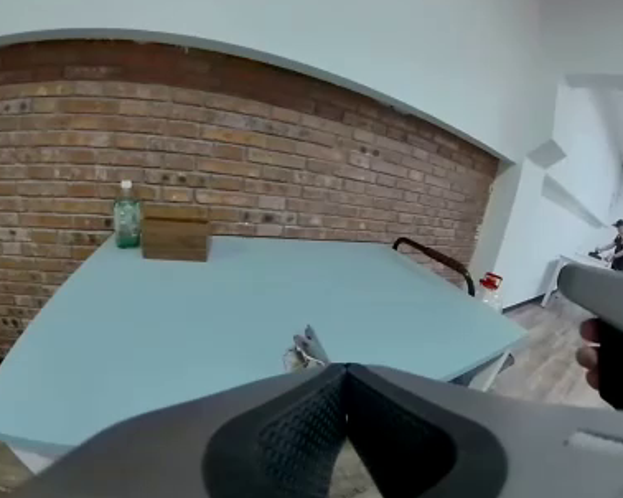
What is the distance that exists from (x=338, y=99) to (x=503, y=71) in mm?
1022

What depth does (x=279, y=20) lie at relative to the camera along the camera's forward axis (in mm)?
626

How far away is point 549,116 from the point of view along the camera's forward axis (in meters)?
0.988

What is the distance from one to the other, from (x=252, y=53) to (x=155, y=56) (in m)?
0.341

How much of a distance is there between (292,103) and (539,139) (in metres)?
1.490

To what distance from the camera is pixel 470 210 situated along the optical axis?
1419mm

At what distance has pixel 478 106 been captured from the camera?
3.231 feet

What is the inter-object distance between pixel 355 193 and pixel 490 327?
0.765m

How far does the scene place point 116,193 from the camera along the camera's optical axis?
768mm

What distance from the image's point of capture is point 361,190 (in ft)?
3.605

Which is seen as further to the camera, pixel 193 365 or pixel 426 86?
pixel 426 86

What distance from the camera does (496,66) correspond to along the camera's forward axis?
927mm

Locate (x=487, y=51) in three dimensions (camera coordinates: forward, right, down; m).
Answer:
(0.878, 0.878, -1.032)

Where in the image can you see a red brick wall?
[14, 150]

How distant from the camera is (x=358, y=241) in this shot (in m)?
1.188

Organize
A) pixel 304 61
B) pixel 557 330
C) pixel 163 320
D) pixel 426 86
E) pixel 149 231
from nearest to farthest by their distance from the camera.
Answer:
pixel 163 320, pixel 149 231, pixel 304 61, pixel 426 86, pixel 557 330

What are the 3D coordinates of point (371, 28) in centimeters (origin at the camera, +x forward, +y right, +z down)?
(71.2, 19.9, -81.5)

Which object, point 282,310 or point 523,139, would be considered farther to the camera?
point 523,139
